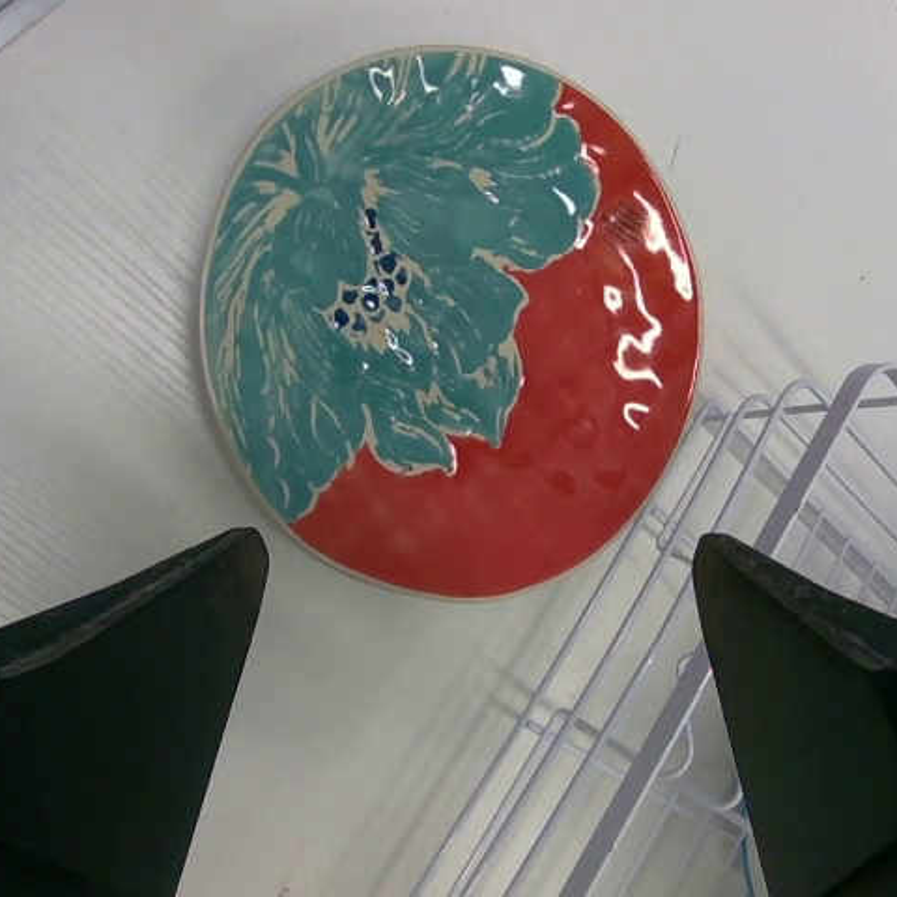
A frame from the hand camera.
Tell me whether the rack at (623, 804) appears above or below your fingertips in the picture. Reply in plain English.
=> The rack at (623, 804) appears below the fingertips in the picture.
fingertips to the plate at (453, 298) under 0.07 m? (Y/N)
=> N
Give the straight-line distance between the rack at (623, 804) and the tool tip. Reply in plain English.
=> About 0.131 m straight-line.
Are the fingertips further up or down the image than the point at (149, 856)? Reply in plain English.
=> In the image, the fingertips appear further up.
